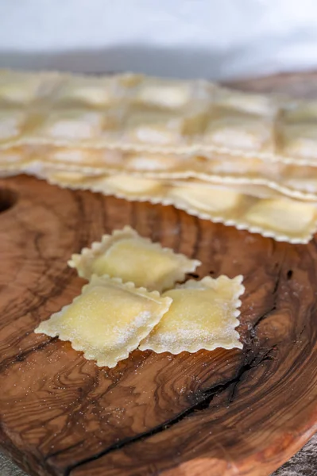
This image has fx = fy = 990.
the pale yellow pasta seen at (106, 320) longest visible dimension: 5.8 cm
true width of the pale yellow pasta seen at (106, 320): 3.8 cm
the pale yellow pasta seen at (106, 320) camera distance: 41.9 cm
